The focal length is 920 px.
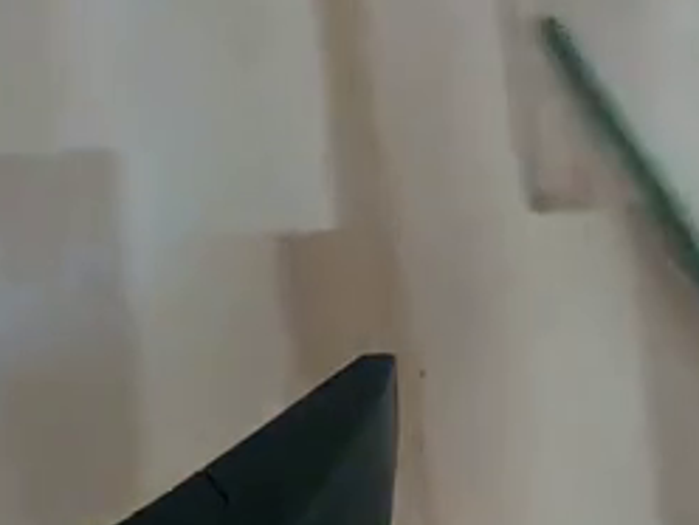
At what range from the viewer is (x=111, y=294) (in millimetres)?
190

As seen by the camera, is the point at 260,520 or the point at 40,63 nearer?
the point at 260,520

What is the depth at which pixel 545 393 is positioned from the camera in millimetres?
204

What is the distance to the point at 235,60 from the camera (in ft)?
0.66

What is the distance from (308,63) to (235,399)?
0.238ft

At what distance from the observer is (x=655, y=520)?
206 millimetres

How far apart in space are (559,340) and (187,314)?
0.08 meters

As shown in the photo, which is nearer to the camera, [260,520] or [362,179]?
[260,520]

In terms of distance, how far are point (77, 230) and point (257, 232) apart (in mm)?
34

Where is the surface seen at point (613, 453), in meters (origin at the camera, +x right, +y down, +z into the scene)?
(0.061, 0.044, 0.206)

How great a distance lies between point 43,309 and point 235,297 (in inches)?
1.40

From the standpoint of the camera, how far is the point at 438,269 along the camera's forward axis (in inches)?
7.99

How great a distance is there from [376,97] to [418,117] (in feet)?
0.03

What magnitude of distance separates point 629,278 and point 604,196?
20 millimetres

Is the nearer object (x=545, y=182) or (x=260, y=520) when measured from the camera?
(x=260, y=520)

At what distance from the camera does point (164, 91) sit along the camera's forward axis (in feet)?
0.65

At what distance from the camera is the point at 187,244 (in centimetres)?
19.4

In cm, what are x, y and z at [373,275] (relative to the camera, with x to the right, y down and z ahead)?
(0.6, 0.3, 20.0)

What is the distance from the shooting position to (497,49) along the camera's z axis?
211 mm

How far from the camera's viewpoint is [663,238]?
0.21 metres

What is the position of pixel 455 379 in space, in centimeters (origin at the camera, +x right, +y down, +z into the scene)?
(2.4, 2.5, 20.1)
